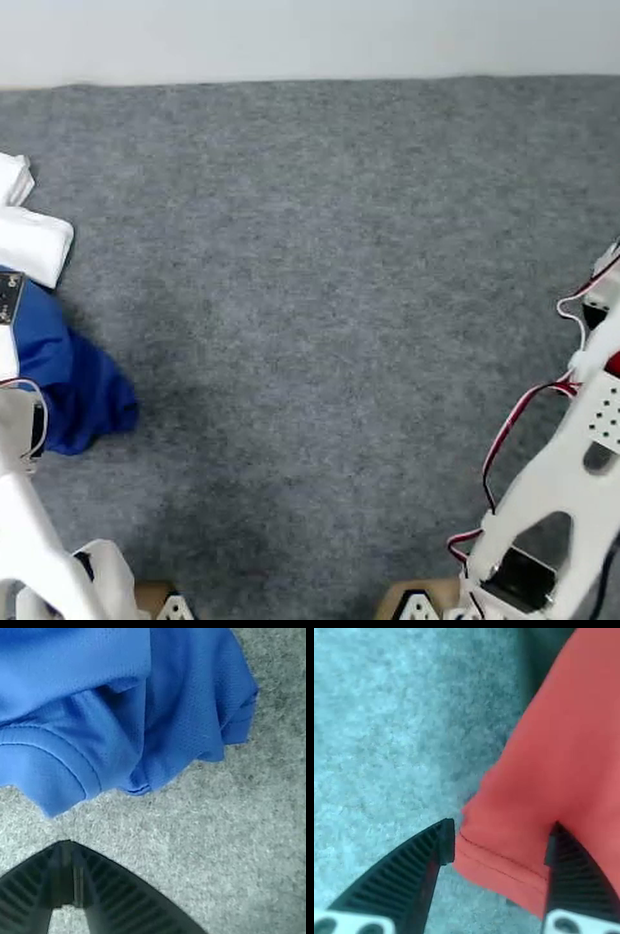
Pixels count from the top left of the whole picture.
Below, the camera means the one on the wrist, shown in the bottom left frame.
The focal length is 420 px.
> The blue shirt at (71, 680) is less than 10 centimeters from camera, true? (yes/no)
No
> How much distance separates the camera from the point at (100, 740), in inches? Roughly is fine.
Approximately 6 inches
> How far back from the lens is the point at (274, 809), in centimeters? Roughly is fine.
Approximately 20 centimeters
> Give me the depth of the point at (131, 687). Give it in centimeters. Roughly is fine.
Approximately 15 centimeters
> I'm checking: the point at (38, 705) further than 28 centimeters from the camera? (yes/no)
No
